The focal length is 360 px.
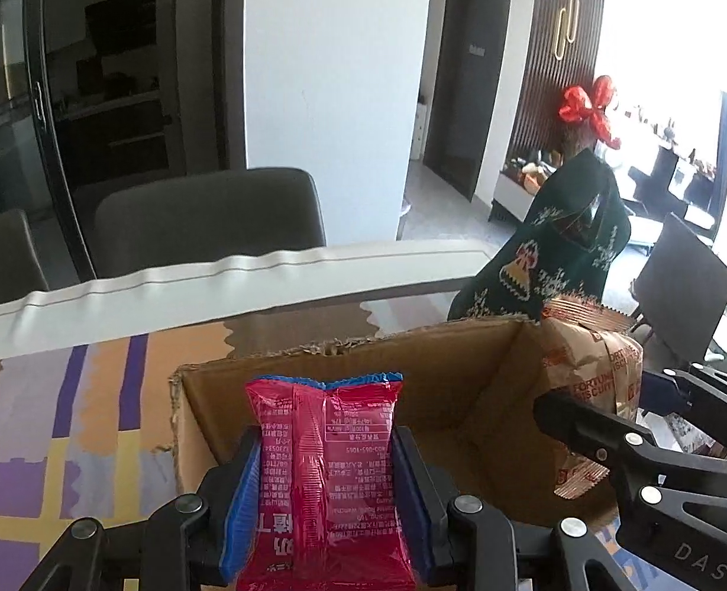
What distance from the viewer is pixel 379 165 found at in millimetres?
1318

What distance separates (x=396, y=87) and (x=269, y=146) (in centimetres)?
48.8

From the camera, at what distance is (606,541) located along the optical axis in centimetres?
23.7

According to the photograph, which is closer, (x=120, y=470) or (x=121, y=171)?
(x=120, y=470)

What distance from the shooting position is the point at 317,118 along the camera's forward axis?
1126 millimetres

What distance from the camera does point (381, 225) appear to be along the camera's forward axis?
149.2 centimetres

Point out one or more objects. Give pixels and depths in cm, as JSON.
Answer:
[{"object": "open cardboard box", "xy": [456, 380], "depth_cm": 25.7}, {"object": "red snack packet", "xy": [326, 486], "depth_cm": 9.1}, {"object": "patterned tablecloth", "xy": [54, 415], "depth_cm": 26.9}]

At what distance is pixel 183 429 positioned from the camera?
5.77 inches

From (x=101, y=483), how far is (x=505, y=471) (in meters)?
0.360

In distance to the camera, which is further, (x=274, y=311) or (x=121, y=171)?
(x=121, y=171)

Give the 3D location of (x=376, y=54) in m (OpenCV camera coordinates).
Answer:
(0.065, -0.818, 1.035)

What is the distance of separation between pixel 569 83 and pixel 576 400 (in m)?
2.759

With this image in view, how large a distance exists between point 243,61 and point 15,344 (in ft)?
3.267

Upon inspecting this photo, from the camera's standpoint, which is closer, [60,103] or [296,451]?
[296,451]

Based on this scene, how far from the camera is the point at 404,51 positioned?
1.049 m

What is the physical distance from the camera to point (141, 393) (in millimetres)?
315

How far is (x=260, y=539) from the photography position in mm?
80

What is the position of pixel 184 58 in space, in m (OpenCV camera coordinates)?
(-0.609, -0.897, 1.006)
